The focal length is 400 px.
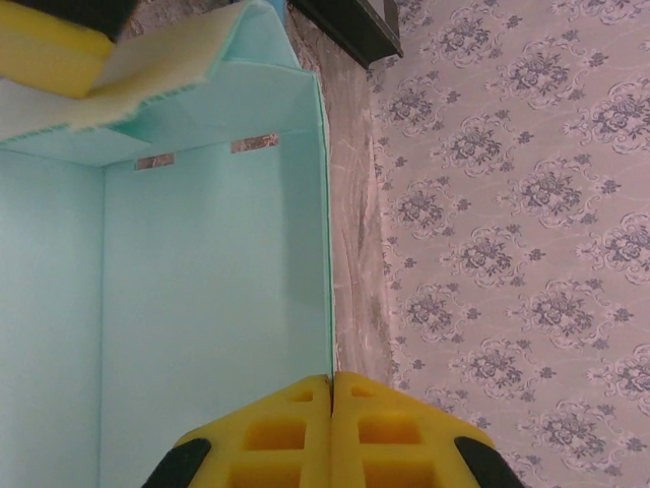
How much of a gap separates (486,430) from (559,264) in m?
0.188

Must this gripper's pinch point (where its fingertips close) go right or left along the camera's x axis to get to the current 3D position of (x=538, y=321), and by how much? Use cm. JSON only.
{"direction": "right", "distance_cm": 20.8}

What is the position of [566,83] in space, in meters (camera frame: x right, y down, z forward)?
(0.226, -0.151, 0.369)

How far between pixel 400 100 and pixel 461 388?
0.326 metres

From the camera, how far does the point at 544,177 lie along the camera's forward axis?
38.1 centimetres

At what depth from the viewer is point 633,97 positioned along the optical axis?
0.344 metres

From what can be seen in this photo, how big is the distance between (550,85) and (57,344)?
43.3cm

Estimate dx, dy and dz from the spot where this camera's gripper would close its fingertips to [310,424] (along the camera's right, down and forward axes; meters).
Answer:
(-0.004, -0.004, -0.025)

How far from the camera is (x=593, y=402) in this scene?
365 millimetres

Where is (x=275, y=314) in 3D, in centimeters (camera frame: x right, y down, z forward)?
(-1.8, 2.5, 14.2)

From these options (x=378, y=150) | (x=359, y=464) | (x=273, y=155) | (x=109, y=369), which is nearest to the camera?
(x=359, y=464)

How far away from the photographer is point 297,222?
0.461 feet

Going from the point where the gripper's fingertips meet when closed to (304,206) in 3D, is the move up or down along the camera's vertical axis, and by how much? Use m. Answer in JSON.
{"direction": "up", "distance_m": 0.048}

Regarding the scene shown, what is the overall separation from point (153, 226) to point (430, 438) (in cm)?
13.6

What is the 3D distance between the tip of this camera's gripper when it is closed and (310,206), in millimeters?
66

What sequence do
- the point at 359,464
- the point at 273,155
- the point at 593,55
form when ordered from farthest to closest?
the point at 593,55, the point at 273,155, the point at 359,464

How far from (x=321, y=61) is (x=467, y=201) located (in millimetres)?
205

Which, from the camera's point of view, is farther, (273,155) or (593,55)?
(593,55)

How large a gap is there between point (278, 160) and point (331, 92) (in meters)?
0.243

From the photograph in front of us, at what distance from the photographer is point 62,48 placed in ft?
0.214

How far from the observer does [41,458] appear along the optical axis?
0.481 ft

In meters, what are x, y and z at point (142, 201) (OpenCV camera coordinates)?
(-0.075, -0.017, 0.162)

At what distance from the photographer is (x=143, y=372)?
0.159 metres

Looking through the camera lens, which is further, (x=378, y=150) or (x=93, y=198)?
(x=378, y=150)

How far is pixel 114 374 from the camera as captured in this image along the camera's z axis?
0.163m

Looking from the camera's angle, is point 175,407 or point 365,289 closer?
point 175,407

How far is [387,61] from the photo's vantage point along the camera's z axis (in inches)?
17.89
